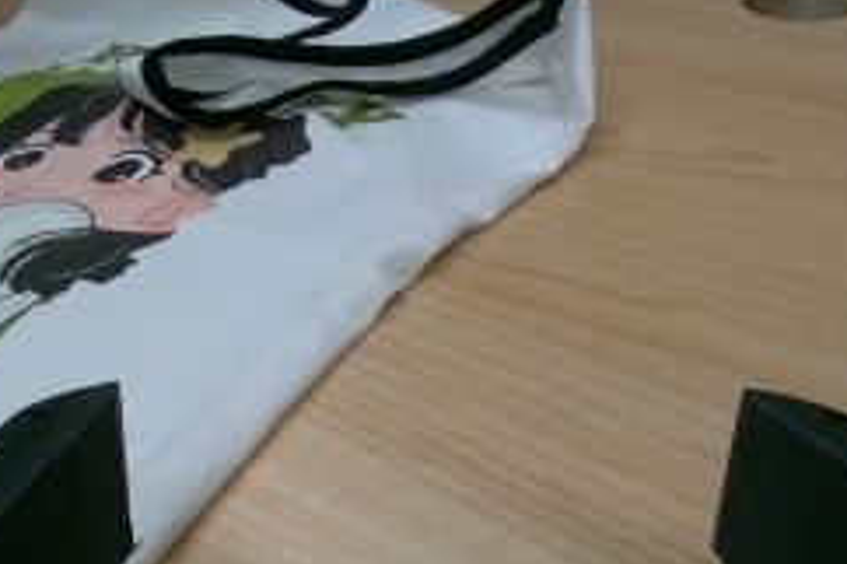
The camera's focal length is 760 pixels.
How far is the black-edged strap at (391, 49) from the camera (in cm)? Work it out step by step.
Actual span: about 15.6 cm
Opposite edges: (146, 99), (558, 16)
Span in the image = sqrt((558 - 146)^2 + (99 - 16)^2) = 420 px
Distance = focal length * actual span / span in the image = 760 * 15.6 / 420 = 28.2 cm
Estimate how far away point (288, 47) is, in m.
0.297
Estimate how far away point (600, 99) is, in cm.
29.5
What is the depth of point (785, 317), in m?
0.190
